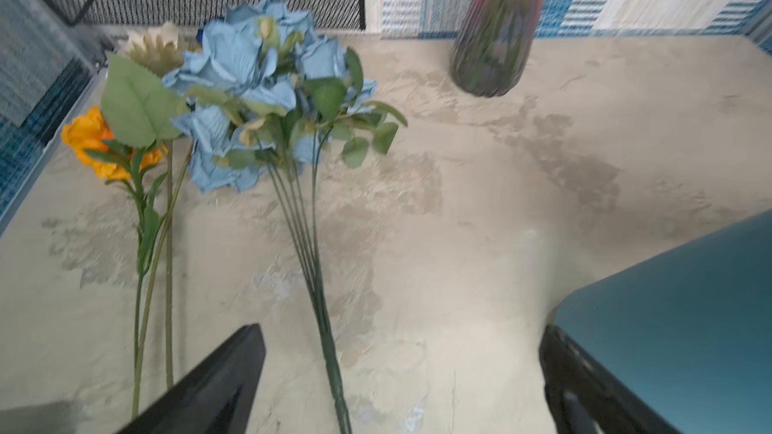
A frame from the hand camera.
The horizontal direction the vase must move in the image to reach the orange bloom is left.
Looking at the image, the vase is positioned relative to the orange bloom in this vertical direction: up.
